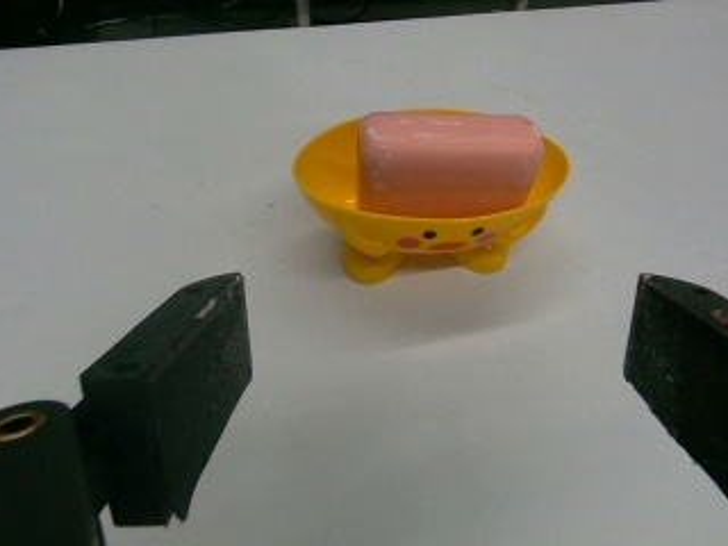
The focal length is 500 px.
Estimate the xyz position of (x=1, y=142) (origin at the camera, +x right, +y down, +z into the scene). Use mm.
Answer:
(-214, -77, 303)

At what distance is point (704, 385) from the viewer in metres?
0.076

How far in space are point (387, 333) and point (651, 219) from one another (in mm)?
179

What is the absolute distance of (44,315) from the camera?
0.233m

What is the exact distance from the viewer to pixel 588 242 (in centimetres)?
27.2

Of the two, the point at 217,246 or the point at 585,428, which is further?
the point at 217,246

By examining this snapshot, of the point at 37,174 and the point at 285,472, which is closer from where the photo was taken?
the point at 285,472

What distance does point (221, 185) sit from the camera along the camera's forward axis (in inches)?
11.34

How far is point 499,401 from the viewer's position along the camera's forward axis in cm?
21.4

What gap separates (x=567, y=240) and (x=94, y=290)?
0.808 feet

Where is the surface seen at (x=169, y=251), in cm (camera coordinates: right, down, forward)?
(-9.9, -1.1, 25.7)

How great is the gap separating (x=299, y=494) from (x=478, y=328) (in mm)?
109

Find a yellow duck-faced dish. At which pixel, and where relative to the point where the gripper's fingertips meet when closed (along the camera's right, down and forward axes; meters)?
(428, 217), offset (0.013, -0.032, 0.103)

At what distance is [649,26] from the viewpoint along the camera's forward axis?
435mm

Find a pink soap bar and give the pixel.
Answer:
[449, 160]

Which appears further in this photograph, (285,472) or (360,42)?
(360,42)

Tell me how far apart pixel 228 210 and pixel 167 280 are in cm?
5.3

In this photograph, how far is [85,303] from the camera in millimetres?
237

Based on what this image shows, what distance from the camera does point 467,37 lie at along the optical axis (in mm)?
404
